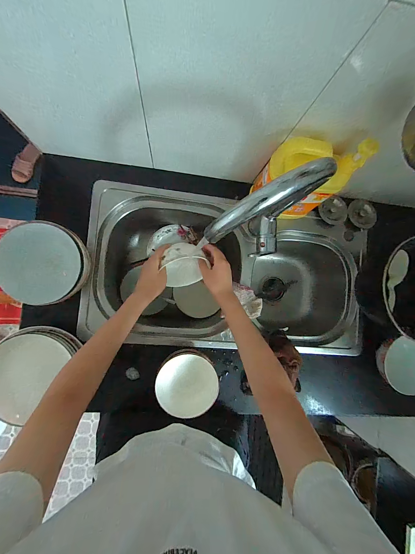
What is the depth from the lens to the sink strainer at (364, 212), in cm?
64.0
